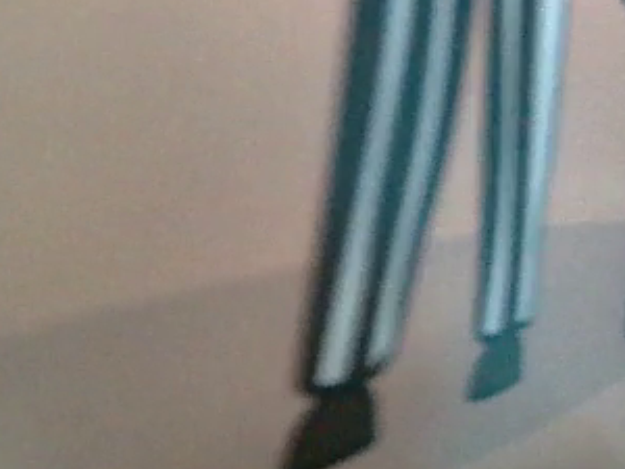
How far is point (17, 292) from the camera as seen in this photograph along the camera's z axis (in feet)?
0.11

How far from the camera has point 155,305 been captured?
1.47 inches

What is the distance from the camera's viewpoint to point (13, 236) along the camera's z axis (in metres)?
0.03

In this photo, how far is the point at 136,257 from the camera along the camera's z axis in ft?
0.12

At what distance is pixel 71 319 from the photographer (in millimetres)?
35

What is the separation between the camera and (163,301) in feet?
0.12

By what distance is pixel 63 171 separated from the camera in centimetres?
3.4

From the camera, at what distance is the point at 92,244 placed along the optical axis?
0.115 feet

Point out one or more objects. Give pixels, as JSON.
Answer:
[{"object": "box lid", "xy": [53, 109]}]
